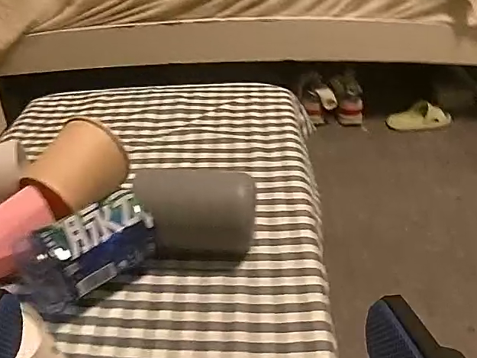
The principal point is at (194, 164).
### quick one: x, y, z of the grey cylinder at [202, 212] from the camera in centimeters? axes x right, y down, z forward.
(0.6, 3.8, 38.3)

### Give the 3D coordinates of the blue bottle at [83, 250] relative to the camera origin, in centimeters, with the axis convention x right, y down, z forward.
(-8.6, 6.5, 34.9)

